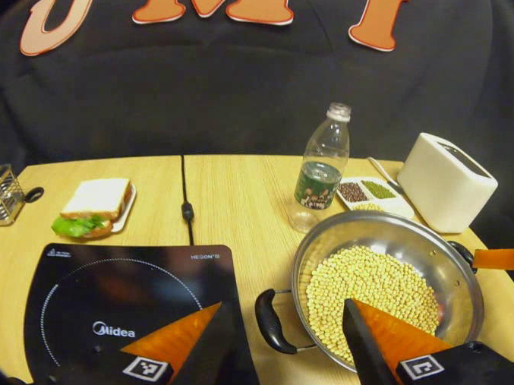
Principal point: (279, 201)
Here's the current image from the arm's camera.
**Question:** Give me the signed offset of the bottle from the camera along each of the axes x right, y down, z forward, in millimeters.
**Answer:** (59, -69, 304)

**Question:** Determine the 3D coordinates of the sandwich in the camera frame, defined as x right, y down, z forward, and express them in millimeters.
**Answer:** (-300, 15, 311)

